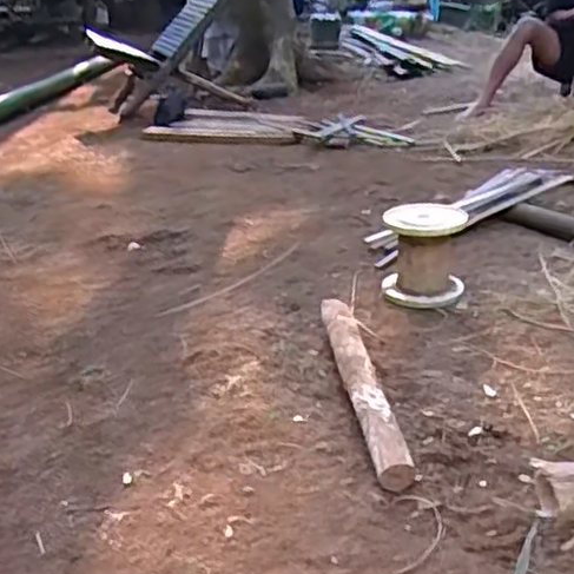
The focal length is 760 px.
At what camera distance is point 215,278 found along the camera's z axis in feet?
6.893

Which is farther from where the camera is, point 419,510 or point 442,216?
point 442,216

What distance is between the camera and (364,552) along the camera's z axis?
1.116 m

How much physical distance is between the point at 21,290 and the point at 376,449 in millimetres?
1244

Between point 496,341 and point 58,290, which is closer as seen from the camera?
point 496,341

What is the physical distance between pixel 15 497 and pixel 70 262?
1143 mm

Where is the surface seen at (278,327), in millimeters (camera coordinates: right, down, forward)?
(-19, 94, 1772)

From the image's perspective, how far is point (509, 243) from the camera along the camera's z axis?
84.47 inches

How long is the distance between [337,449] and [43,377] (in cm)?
68.3

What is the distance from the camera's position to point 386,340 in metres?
1.686

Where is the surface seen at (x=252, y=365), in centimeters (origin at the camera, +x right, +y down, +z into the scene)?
(-7.2, 16.6, 159.2)

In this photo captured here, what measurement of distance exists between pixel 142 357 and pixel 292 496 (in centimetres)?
59.4

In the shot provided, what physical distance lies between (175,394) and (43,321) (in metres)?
0.544

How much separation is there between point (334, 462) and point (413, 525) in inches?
7.74

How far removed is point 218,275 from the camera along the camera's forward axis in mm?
2117

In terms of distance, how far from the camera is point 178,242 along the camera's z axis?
2354 mm

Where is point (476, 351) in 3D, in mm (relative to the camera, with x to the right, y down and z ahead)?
(403, 138, 1629)

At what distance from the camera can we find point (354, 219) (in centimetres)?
243.4

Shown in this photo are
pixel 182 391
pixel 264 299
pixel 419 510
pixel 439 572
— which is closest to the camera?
pixel 439 572

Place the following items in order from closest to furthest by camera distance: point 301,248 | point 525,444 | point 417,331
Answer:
point 525,444
point 417,331
point 301,248

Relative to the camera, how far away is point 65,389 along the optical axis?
156.9 centimetres

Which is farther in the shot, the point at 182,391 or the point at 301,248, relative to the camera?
the point at 301,248

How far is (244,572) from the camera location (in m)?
1.082
